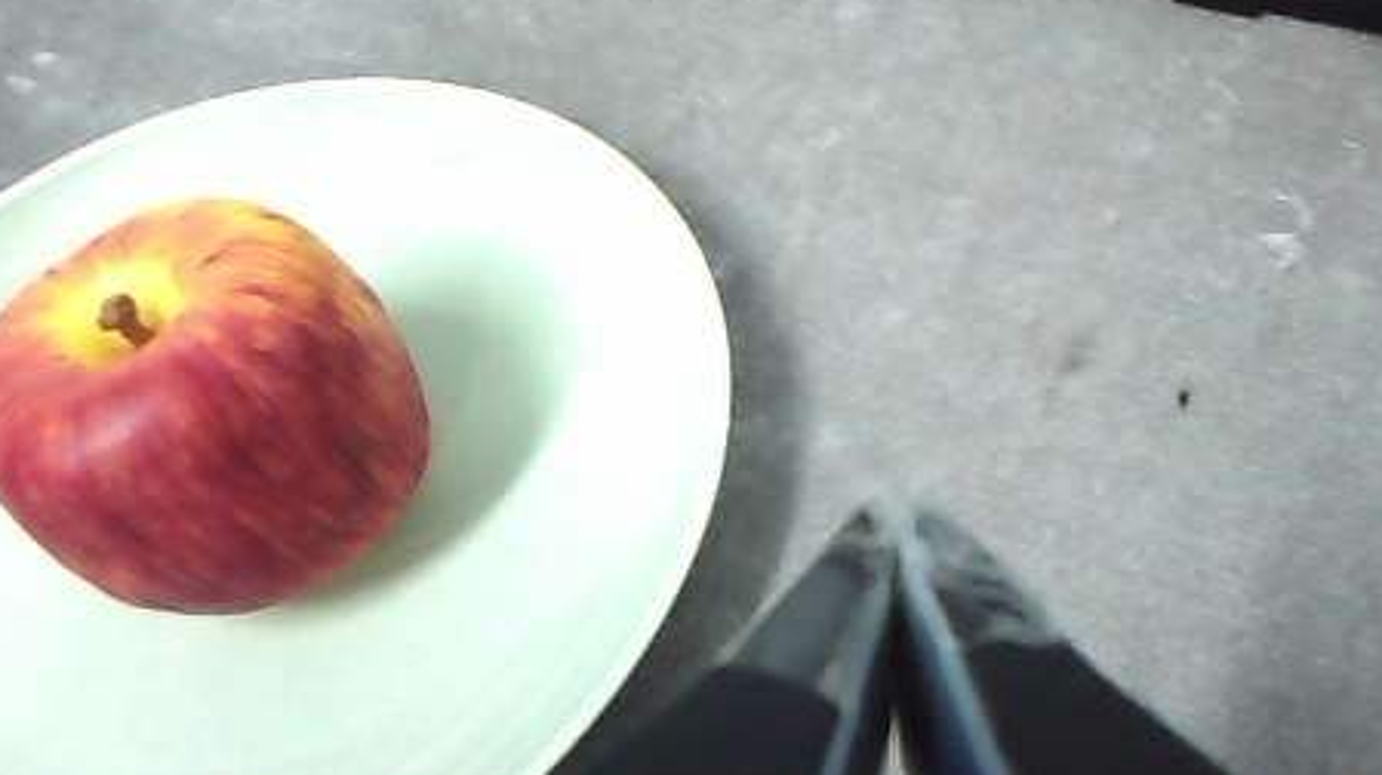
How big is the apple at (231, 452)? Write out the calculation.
Physical size ≈ 7.5 cm
Opposite edges: (68, 252), (333, 576)
Size in the image = √((333 - 68)² + (576 - 252)²) = 419 px
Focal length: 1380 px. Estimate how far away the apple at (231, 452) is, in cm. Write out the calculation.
Depth = focal length · physical size / size in the image = 1380 · 7.5 / 419 = 24.7 cm
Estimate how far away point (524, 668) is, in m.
0.26
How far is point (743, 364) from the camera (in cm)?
30.5
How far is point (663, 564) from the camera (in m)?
0.26
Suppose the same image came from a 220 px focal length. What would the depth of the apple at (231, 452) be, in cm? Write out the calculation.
Depth = focal length · physical size / size in the image = 220 · 7.5 / 419 = 3.9 cm
